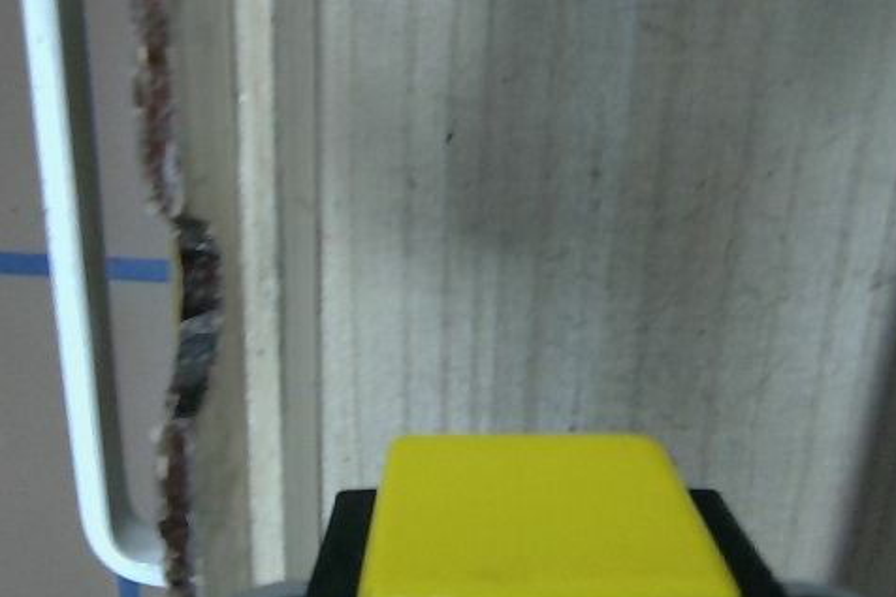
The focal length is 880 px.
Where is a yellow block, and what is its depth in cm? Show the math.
Pixel: (543, 569)
Edges: (364, 570), (727, 570)
Size in the image = 727 - 364 = 363 px
Physical size ≈ 4.8 cm
Distance from the camera = focal length × physical size / size in the image = 880 × 4.8 / 363 = 11.6 cm
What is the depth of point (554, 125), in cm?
21.3
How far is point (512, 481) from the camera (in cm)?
13.8
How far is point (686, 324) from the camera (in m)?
0.23
